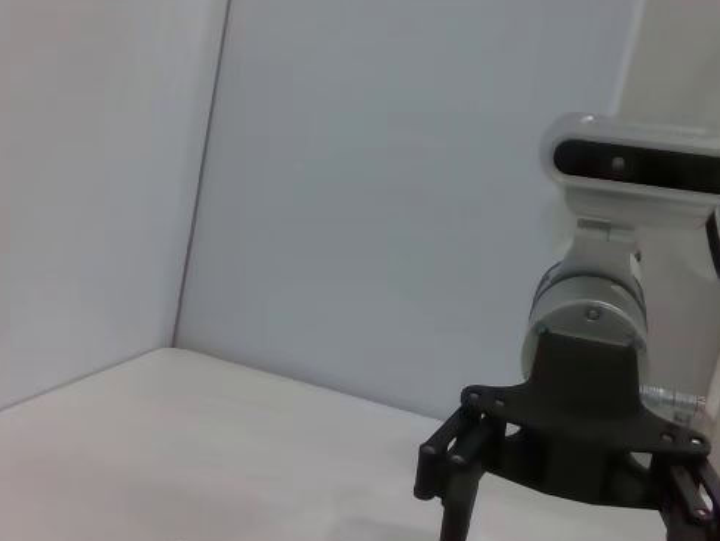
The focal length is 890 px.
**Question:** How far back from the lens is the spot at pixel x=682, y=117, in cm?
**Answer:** 187.9 centimeters.

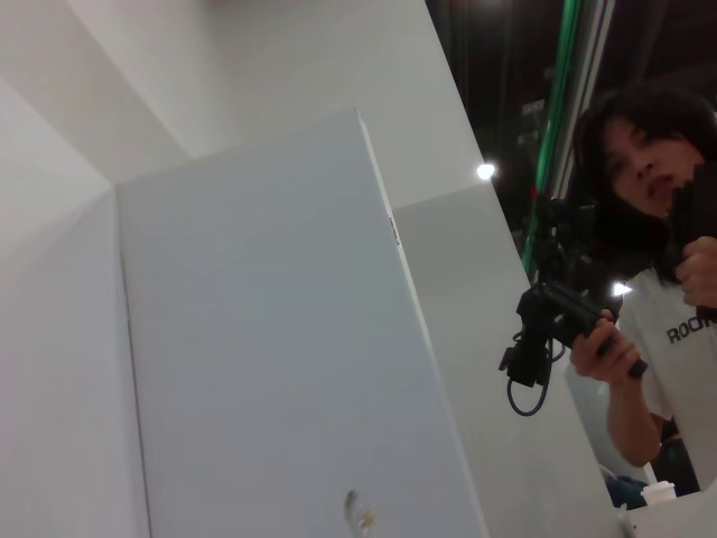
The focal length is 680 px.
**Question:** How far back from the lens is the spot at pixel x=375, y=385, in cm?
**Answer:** 84.9 centimeters.

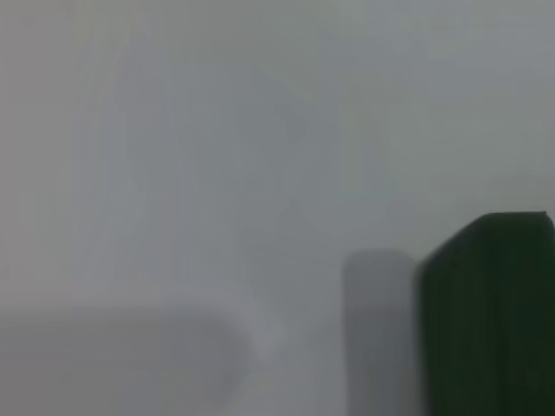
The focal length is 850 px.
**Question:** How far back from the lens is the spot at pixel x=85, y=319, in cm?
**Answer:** 26.3 centimeters.

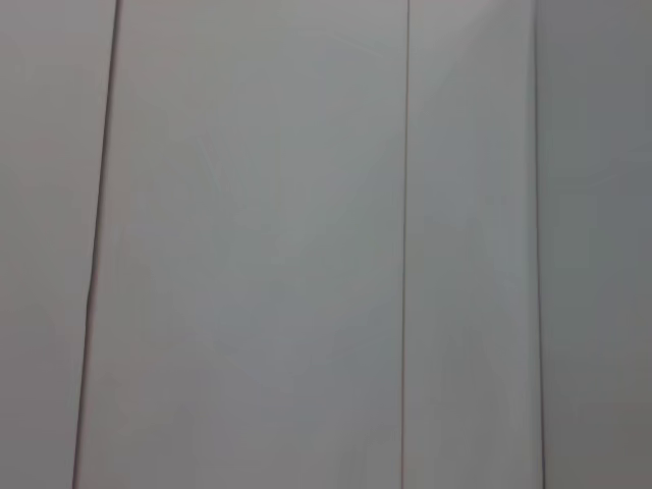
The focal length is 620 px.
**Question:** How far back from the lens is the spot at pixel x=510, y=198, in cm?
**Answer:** 97.3 centimeters.

